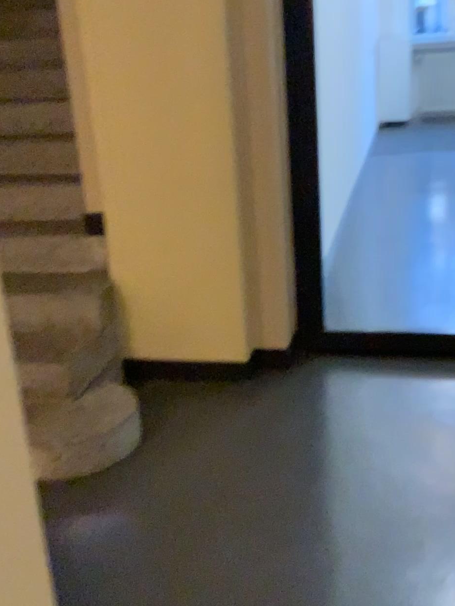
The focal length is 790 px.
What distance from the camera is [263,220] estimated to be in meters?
3.18

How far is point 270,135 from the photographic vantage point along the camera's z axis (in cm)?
307

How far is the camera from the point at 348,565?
7.13 ft

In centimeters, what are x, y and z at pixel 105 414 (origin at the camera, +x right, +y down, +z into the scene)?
(-43, 39, 279)

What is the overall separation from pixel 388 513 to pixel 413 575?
0.94 feet

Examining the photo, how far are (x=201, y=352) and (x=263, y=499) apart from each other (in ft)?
3.04

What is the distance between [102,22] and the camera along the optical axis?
9.53 feet

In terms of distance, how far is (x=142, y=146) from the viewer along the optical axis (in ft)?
9.82

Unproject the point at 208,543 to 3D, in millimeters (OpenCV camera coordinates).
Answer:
(-54, 695, 2310)

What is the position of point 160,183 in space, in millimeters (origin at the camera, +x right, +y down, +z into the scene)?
(-258, -462, 3040)

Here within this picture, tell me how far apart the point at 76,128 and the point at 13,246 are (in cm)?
61

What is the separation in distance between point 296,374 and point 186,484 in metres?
0.90

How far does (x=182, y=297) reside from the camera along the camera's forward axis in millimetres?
3210

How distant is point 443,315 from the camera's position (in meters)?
3.57

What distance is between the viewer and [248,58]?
2920 millimetres

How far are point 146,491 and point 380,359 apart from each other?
1.29 m

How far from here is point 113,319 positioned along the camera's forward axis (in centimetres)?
316
